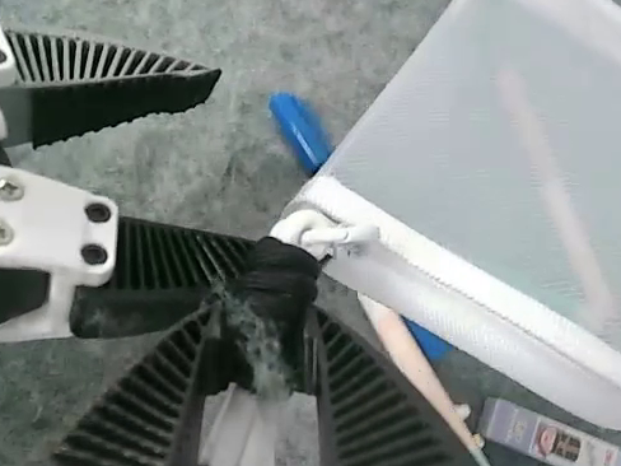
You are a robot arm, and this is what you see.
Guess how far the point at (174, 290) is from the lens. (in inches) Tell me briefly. About 5.7 inches from the camera.
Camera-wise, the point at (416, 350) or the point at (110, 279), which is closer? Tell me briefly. The nearer one is the point at (110, 279).
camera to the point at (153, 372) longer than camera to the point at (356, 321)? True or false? false
